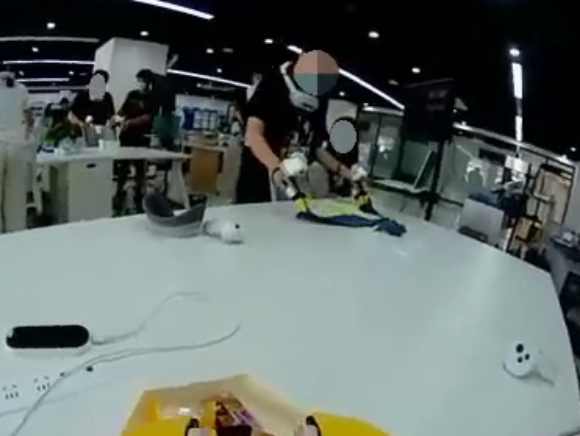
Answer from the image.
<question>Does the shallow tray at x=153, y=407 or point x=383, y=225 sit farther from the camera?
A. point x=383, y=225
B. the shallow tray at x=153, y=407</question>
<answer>A.</answer>
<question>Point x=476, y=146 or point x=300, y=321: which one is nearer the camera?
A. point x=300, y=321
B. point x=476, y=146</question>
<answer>A.</answer>
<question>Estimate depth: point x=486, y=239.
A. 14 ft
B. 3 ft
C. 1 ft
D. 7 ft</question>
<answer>A.</answer>
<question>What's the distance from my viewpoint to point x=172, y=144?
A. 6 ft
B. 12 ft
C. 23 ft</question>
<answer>B.</answer>
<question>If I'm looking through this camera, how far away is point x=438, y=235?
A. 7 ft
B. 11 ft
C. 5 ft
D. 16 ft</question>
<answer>C.</answer>
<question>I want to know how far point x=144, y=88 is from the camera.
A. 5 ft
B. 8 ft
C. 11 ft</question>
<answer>C.</answer>
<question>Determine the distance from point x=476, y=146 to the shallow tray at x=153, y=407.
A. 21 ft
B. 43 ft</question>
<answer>A.</answer>
